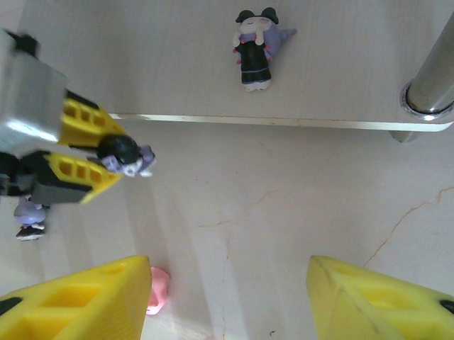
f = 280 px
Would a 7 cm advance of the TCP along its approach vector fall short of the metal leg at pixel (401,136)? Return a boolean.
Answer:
true
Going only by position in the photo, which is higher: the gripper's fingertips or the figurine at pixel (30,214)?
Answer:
the figurine at pixel (30,214)
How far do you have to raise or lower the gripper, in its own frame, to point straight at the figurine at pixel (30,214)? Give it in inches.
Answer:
down: 5.6 in
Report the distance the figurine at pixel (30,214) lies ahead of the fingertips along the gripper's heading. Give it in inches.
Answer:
8.8 in
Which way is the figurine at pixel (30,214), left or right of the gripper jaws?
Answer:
left
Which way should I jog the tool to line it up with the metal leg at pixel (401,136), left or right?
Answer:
right
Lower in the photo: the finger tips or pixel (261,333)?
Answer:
pixel (261,333)
